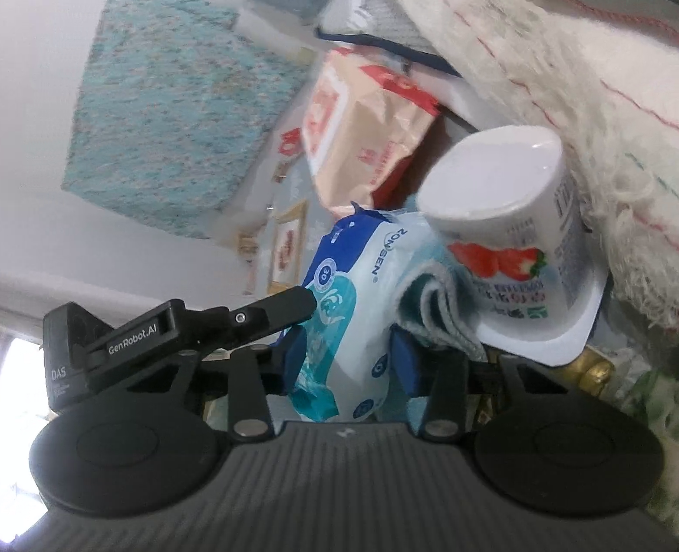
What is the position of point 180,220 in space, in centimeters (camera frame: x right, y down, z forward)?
(-100.2, -33.7, 187.0)

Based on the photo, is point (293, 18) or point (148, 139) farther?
point (148, 139)

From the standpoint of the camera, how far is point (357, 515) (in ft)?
0.126

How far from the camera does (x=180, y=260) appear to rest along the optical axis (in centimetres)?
179.7

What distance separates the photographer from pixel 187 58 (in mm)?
1247

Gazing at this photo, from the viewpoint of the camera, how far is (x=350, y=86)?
7.83 inches

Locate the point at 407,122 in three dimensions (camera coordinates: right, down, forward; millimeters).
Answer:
(44, -99, 192)

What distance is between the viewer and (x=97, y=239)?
154.0cm

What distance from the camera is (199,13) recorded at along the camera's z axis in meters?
1.094

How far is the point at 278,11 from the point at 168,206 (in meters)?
1.283

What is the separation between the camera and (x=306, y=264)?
14.91 inches

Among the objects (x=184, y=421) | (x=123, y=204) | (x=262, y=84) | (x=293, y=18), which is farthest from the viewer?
(x=123, y=204)

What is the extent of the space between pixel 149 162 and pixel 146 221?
0.412m

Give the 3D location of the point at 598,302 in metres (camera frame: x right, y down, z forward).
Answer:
(0.098, 0.012, 0.095)

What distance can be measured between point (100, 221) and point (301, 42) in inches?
62.37

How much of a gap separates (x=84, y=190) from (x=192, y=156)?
0.796 m

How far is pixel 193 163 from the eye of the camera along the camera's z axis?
1.639 m

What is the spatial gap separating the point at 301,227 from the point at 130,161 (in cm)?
170.6

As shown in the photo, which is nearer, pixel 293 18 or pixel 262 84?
pixel 293 18

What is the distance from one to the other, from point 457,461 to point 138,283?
6.073ft

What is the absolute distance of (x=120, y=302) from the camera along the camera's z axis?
1454mm

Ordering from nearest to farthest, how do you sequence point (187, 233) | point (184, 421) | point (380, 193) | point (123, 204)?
point (184, 421)
point (380, 193)
point (123, 204)
point (187, 233)

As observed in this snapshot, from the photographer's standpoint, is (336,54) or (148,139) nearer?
(336,54)
